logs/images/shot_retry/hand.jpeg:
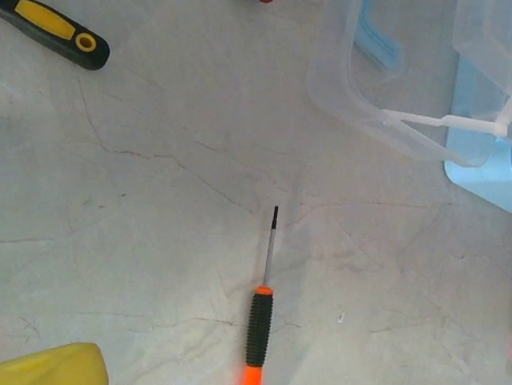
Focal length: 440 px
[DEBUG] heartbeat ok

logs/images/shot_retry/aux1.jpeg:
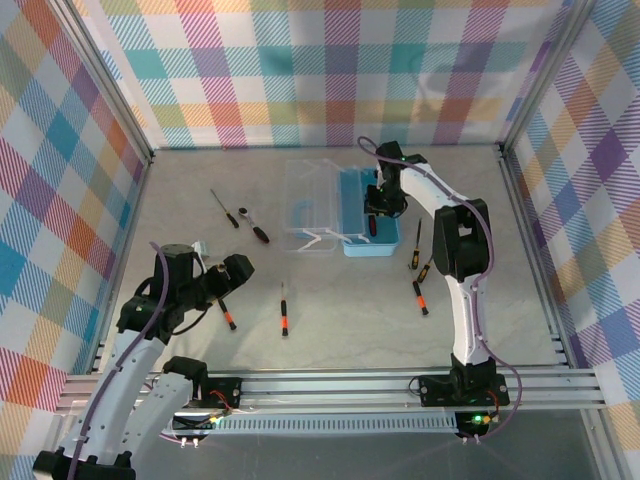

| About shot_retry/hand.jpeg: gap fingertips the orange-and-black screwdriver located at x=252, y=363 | 0.178 metres |
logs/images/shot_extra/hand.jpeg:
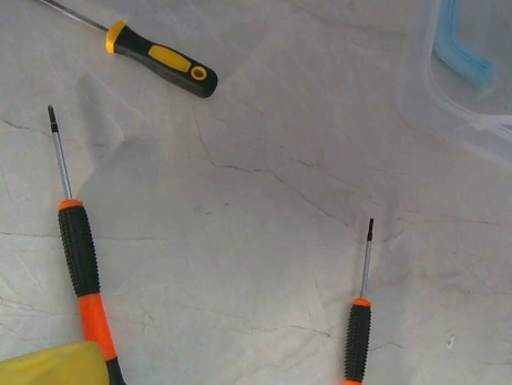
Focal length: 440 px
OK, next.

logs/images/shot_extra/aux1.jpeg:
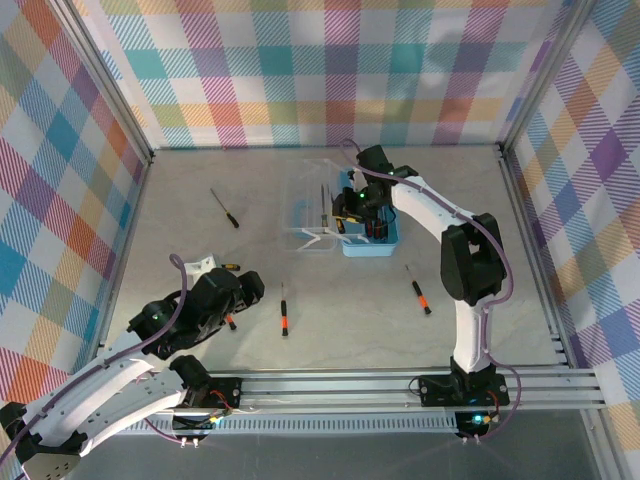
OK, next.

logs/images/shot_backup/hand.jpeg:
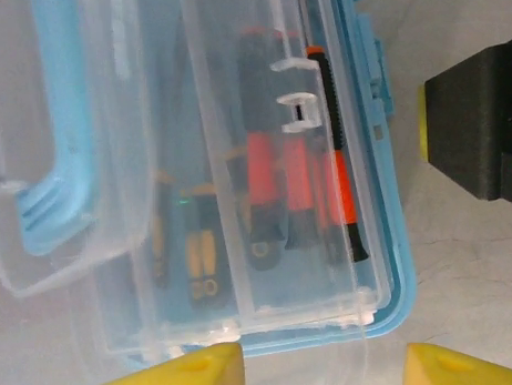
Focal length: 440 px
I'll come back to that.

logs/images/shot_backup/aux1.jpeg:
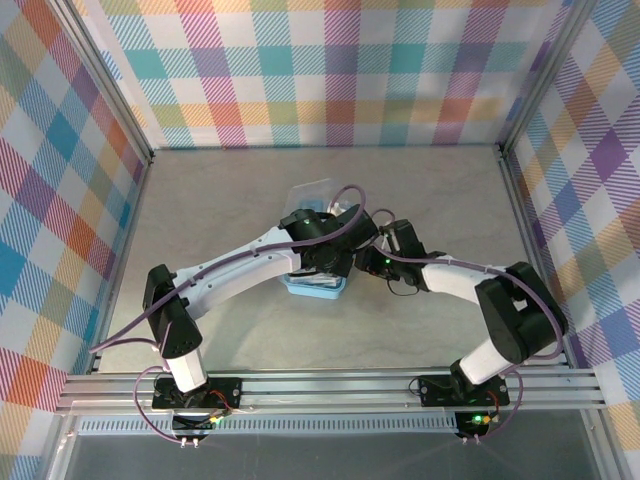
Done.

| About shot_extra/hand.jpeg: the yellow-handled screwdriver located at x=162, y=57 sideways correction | left by 0.086 metres |
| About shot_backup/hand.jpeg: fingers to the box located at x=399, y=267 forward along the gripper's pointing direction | 0.097 metres |
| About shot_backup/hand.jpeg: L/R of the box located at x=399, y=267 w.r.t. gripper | right |
